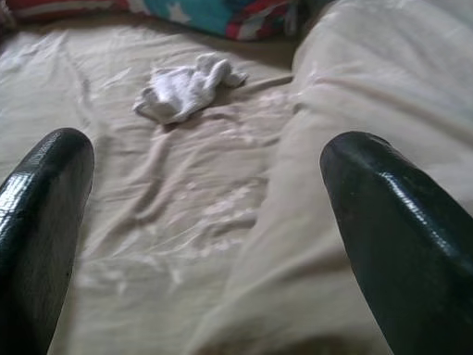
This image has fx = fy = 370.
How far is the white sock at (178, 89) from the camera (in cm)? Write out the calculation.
True size ≈ 17.8 cm
Edges: (139, 114), (227, 59)
Size in pixels = √((227 − 139)² + (114 − 59)²) = 104 px
Distance from the camera = focal length × true size / size in pixels = 370 × 17.8 / 104 = 63.3 cm
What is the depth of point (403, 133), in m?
0.329
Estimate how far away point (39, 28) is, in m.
0.983
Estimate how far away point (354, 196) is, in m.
0.085
